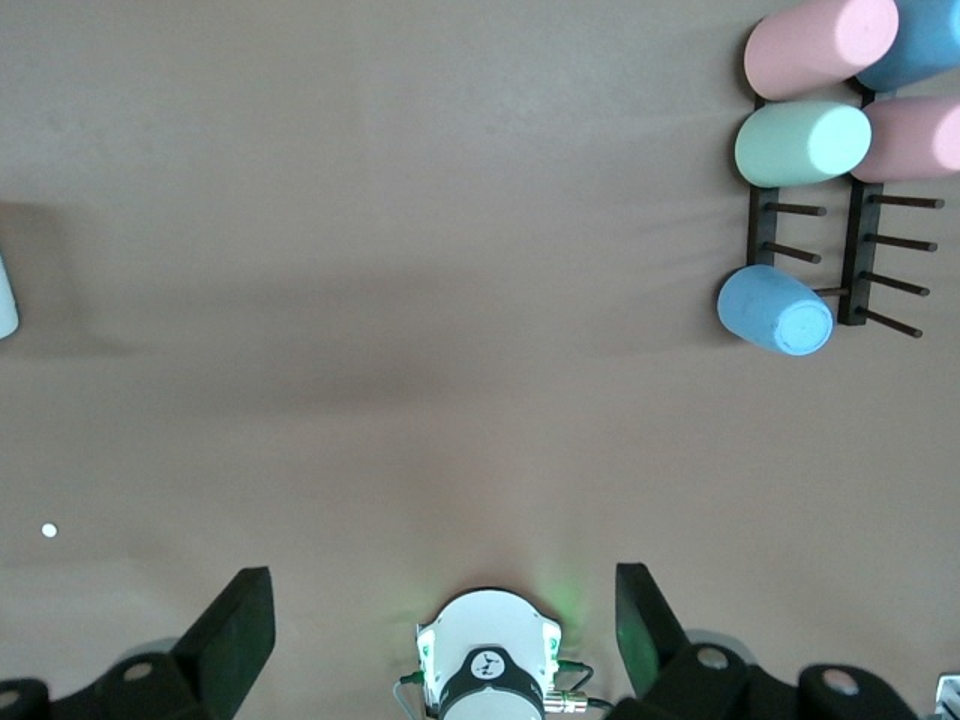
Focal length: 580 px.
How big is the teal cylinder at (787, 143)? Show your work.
Physical span ~ 13.2 cm
Endpoints: (735, 147), (869, 139)
Span in pixels = sqrt((869 - 735)**2 + (147 - 139)**2) = 134 px
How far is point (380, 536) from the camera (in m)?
0.739
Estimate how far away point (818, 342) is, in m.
0.546
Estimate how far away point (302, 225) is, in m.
0.619
